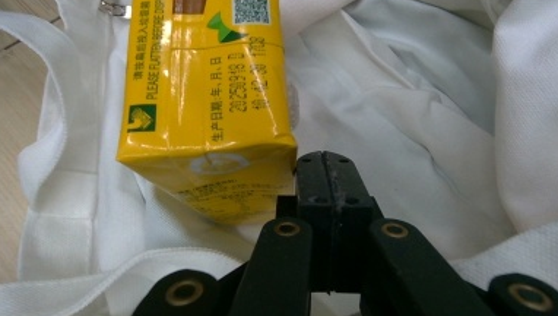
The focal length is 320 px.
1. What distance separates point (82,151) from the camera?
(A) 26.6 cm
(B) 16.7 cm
B
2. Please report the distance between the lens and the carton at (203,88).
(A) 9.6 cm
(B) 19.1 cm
A
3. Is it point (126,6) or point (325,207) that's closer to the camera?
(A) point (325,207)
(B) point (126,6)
A
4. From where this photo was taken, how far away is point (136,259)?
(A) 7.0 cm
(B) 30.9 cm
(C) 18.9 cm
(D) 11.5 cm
D
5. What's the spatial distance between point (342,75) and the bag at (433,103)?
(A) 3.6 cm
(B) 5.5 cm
B
